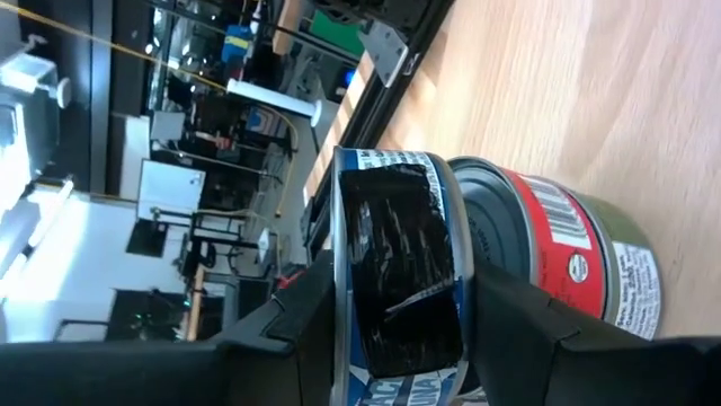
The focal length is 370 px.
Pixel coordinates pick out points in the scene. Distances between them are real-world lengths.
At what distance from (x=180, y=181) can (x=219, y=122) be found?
102.0cm

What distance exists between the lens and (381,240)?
0.271 ft

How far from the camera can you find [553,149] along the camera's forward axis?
17.8 cm

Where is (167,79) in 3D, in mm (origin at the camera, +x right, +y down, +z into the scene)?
(-2156, -1392, 3970)

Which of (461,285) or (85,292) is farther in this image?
(85,292)

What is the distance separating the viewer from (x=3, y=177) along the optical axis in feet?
11.281

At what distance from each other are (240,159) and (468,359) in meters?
4.781

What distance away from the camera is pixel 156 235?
358.6 cm

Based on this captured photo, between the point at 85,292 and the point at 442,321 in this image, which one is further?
the point at 85,292

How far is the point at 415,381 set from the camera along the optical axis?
0.083 metres

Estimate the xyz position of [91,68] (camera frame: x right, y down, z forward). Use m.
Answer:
(-2.852, -1.448, 3.780)

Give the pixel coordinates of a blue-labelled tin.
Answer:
(394,271)

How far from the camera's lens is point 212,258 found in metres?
3.854

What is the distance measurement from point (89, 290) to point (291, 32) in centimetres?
378.4

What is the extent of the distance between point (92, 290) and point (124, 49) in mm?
2546

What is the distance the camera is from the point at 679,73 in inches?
5.29

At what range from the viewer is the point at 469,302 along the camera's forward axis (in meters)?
0.085

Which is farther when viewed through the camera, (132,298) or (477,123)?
(132,298)
